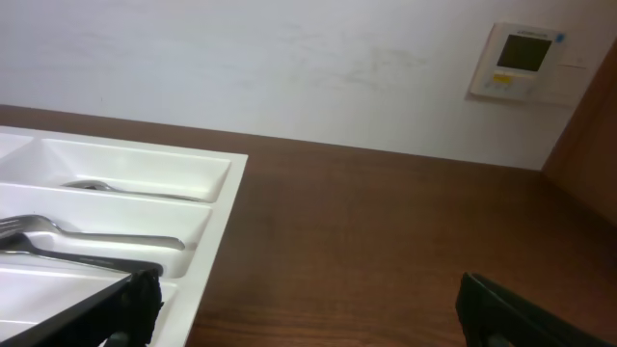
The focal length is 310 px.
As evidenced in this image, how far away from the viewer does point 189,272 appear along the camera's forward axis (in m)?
0.250

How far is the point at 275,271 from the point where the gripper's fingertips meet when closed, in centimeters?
26.0

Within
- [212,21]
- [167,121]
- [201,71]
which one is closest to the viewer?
[212,21]

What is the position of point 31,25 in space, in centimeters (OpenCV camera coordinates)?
(-46.1, -24.7, 52.2)

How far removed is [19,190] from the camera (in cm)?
31.7

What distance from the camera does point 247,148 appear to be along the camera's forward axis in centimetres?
58.6

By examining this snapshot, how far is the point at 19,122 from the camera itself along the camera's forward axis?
55.7cm

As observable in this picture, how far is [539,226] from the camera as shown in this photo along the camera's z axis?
19.24 inches

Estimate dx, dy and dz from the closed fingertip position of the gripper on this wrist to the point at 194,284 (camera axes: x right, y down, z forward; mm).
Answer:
(-86, 52, 145)

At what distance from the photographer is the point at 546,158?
674 mm

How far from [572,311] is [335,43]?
1.631 ft

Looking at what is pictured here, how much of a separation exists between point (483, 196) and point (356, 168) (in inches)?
9.00

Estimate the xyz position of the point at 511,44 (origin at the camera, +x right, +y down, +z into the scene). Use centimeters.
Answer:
(36.9, -22.8, 55.5)

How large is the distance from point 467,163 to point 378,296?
0.453m

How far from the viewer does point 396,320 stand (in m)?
0.307

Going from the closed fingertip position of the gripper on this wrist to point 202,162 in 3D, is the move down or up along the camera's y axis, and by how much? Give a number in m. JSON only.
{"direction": "up", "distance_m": 0.048}

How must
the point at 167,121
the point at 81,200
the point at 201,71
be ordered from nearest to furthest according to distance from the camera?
1. the point at 81,200
2. the point at 201,71
3. the point at 167,121

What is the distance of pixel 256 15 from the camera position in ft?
1.726

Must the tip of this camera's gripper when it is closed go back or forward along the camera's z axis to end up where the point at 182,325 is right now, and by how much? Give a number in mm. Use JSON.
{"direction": "forward", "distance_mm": 116}

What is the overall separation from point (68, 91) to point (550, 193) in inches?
36.74

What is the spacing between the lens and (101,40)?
0.537 m

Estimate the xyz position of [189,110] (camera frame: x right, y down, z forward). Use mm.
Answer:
(-225, -120, 604)

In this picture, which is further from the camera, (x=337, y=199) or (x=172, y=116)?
(x=172, y=116)

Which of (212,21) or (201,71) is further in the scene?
(201,71)

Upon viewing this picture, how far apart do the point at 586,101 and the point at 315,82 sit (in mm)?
528

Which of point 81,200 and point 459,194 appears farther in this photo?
point 459,194

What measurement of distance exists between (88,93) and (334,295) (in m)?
0.577
